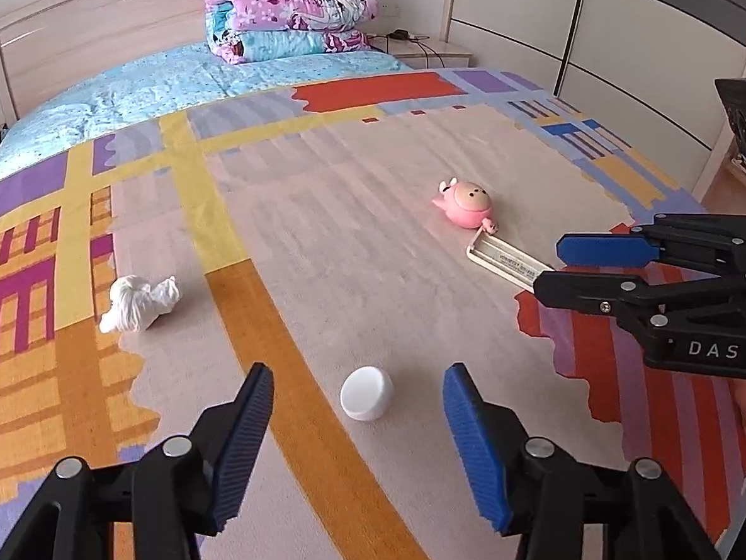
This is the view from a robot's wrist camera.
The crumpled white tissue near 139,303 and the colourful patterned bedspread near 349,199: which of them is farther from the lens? the colourful patterned bedspread
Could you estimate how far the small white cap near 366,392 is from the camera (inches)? 5.5 inches
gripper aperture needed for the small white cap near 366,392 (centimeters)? 1.9 centimeters
